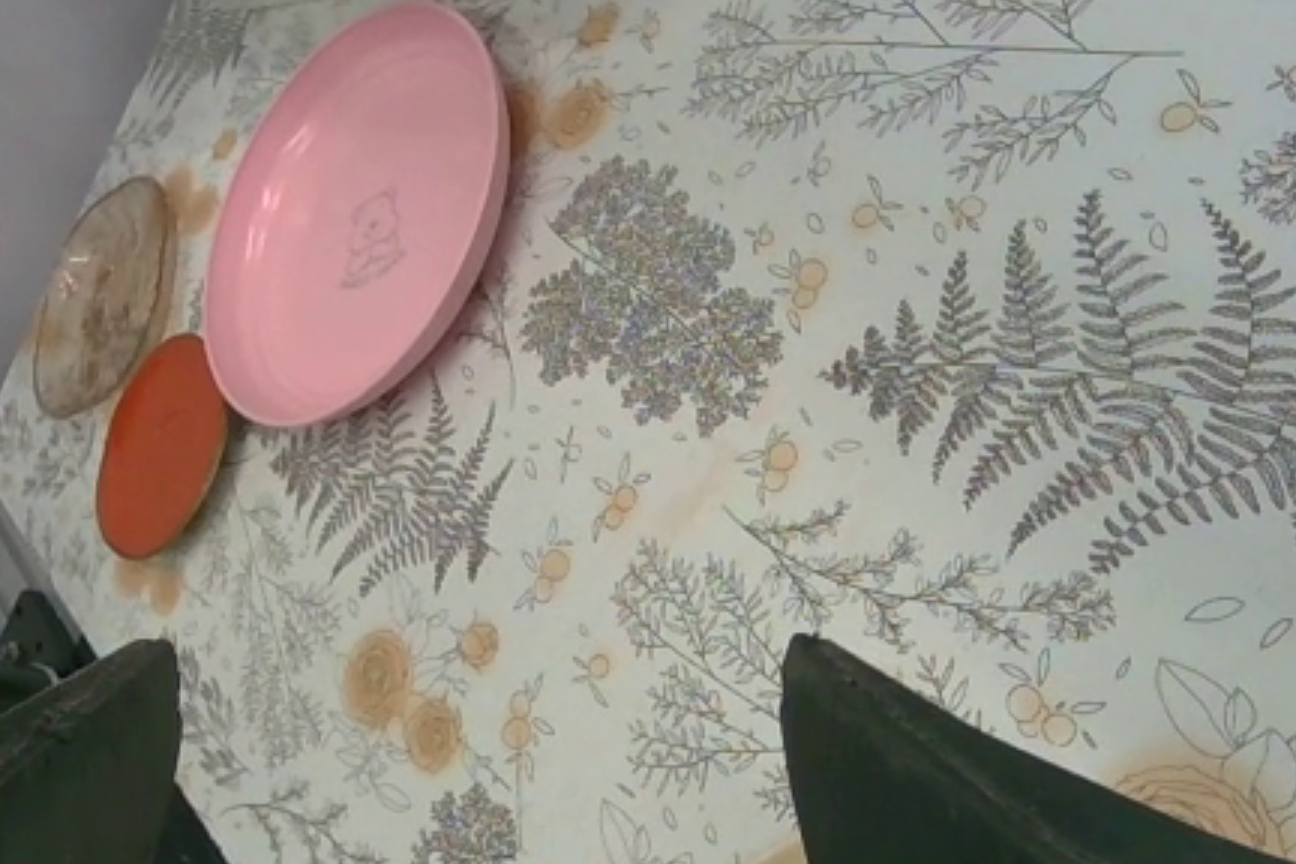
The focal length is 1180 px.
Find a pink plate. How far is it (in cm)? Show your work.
Position in the image: (364, 196)
Edges: (271, 424), (448, 11)
Size in pixels = sqrt((448 - 271)^2 + (424 - 11)^2) = 449 px
Real size ≈ 19.5 cm
Distance from the camera = focal length * real size / size in pixels = 1180 * 19.5 / 449 = 51.2 cm
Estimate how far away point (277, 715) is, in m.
0.515
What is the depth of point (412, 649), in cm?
46.5
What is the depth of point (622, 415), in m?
0.417
